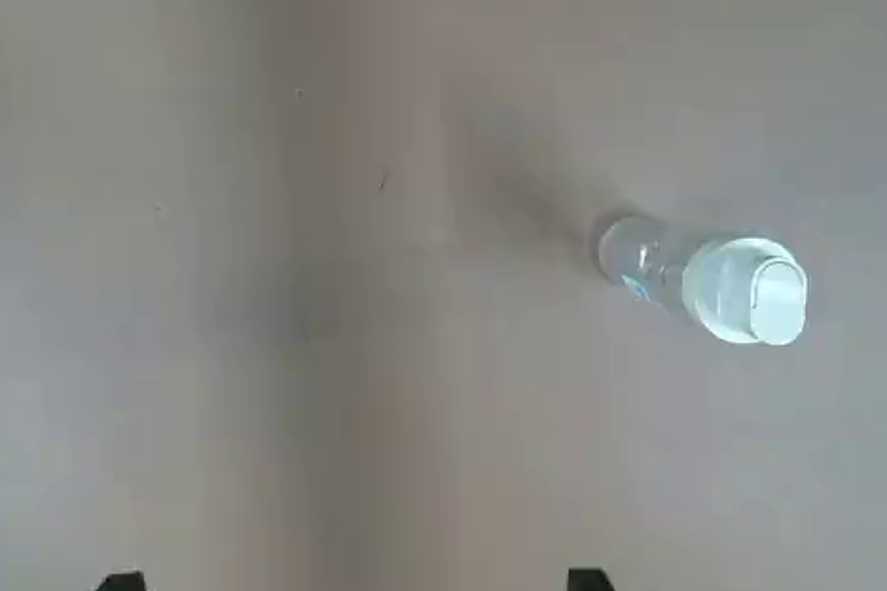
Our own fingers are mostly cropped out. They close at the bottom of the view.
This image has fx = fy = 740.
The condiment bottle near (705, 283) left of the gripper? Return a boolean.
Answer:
False
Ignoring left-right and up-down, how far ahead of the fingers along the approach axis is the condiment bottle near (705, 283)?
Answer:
26.3 cm or so.
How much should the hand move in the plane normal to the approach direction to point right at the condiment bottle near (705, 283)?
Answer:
Go 17.7 cm right and 4.5 cm up.
